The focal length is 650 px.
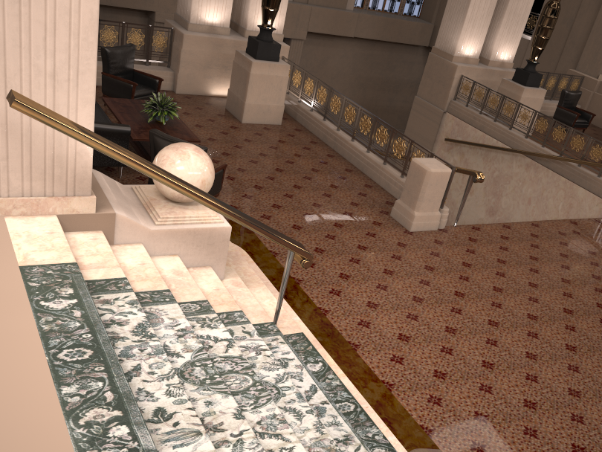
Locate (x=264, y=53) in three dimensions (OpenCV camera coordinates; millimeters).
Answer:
(-549, -2634, 10351)

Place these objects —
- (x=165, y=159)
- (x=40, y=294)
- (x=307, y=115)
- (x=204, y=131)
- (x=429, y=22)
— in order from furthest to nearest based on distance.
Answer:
(x=429, y=22) > (x=307, y=115) > (x=204, y=131) > (x=165, y=159) > (x=40, y=294)

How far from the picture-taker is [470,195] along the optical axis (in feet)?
44.5

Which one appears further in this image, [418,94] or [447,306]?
[418,94]

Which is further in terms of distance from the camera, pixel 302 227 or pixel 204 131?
pixel 204 131

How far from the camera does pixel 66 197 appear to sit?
462 cm

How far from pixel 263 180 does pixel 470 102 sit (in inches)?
293

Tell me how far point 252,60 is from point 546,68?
10714 mm

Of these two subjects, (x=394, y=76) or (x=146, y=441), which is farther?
(x=394, y=76)

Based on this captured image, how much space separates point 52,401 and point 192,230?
2352mm

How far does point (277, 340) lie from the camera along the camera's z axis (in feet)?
16.2

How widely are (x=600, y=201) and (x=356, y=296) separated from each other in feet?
21.3

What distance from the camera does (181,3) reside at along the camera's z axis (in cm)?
1140

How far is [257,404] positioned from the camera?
3832 mm

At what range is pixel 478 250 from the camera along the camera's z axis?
7.99 m

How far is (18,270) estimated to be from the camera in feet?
12.9

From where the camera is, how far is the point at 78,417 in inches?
116

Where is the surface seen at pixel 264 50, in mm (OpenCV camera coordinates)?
(-548, -2664, 10336)

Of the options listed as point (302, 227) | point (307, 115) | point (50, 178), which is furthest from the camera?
point (307, 115)

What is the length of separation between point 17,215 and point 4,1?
1.35 metres

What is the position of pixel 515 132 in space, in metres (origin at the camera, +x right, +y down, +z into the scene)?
(4.12, -1.78, 12.69)

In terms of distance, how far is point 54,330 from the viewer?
3484 mm

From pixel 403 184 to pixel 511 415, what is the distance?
168 inches
